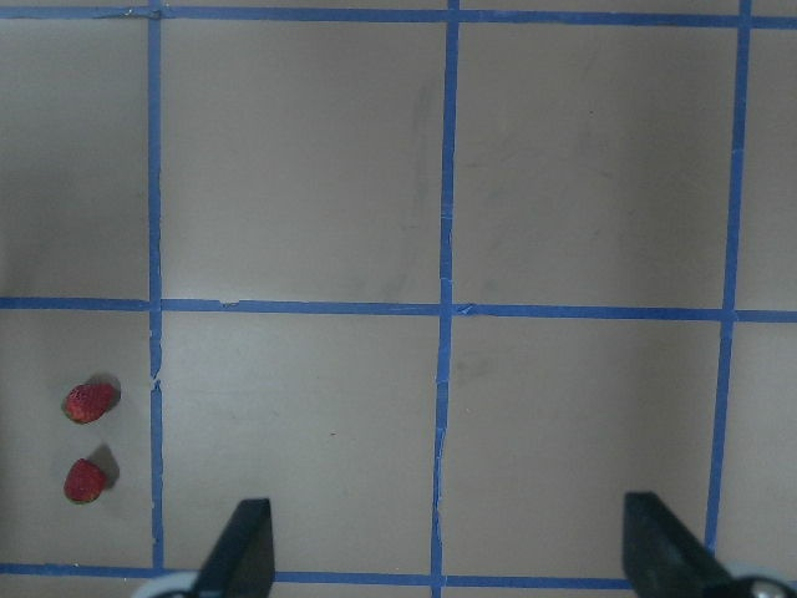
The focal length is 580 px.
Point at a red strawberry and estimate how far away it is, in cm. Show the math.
Location: (84, 485)
Edges: (68, 474), (101, 491)
Apparent size = √((101 − 68)² + (491 − 474)²) = 37 px
True size ≈ 2.9 cm
Depth = focal length × true size ÷ apparent size = 580 × 2.9 ÷ 37 = 45.5 cm
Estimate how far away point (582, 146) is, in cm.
46.6
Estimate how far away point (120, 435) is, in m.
0.491
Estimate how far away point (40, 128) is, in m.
0.468
